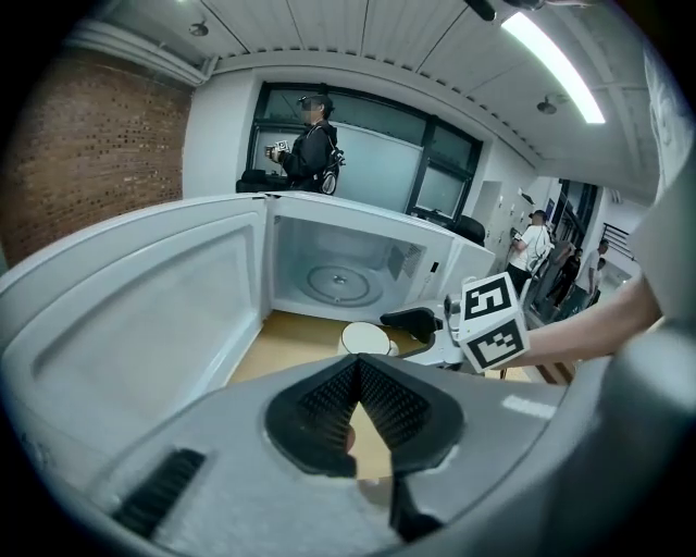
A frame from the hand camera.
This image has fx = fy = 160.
Tell me the distance between the camera and the spot at column 349, row 256. Measure in inches. Roughly is fine. Number only.
=> 23
I'm wondering how far the spot at column 409, row 344 is from the spot at column 418, row 270. Measure in inches. Roughly is fine. Number only.
=> 7
The spot at column 311, row 244 and the cup: which of them is farther from the lens? It may not be in the frame, in which case answer "NOT_FOUND".
=> spot at column 311, row 244
